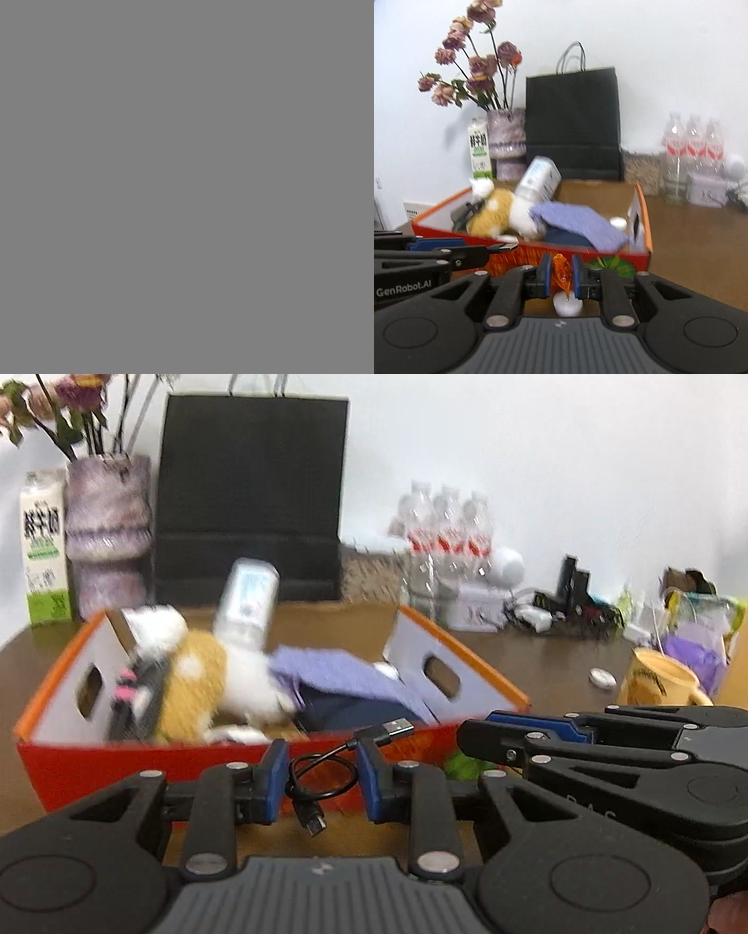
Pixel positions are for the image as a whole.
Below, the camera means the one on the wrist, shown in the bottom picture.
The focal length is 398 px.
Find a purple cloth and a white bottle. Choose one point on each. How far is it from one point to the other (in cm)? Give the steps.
Purple cloth: pixel (342, 674), depth ≈ 32.1 cm
White bottle: pixel (247, 603), depth ≈ 32.7 cm
Offset in the image plane ≈ 9.9 cm
Depth offset = 32.7 − 32.1 = 0.6 cm
Total distance = √(offset in the image plane² + depth offset²) = √(9.9² + 0.6²) = 9.9 cm
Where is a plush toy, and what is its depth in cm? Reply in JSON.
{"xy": [200, 691], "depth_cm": 27.3}
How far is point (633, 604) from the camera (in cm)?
72.2
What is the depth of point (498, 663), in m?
0.50
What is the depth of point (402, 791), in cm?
10.0
